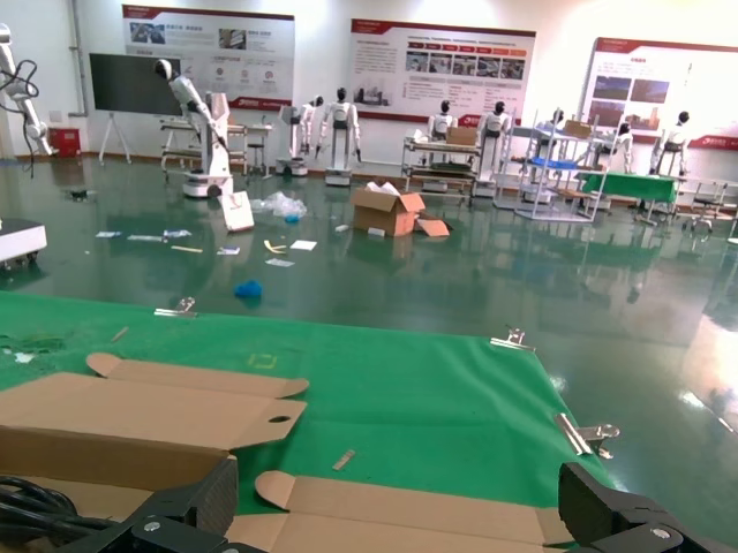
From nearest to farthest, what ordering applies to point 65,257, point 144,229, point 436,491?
point 436,491, point 65,257, point 144,229

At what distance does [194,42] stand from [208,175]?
216.9 cm

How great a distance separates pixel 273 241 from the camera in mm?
3918

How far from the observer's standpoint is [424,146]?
18.779ft

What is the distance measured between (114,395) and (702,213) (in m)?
6.92

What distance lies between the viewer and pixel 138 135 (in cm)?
646.1

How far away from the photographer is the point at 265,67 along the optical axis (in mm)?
6036

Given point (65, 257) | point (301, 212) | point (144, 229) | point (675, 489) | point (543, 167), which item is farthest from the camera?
point (543, 167)

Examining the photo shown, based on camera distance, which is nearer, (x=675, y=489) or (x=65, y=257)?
(x=675, y=489)

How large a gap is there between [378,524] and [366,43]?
6401 mm

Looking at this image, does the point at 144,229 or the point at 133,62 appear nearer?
the point at 144,229

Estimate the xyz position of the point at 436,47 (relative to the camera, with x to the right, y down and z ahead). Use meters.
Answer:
(0.841, -3.002, 5.811)

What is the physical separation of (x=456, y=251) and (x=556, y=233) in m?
1.46

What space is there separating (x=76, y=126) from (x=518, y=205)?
6157 mm

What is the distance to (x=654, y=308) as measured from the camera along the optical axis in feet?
10.30

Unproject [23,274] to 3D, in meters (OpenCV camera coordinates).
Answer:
(-2.187, -0.030, 2.809)

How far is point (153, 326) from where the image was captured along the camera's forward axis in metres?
0.74

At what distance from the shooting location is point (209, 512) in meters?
0.14

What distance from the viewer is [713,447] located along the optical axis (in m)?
1.74

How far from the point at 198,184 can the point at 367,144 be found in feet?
7.88

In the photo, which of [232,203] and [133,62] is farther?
[133,62]

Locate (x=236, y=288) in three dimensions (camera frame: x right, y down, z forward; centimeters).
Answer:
(-85.8, 5.8, 288.4)

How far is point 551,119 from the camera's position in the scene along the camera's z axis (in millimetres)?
5826
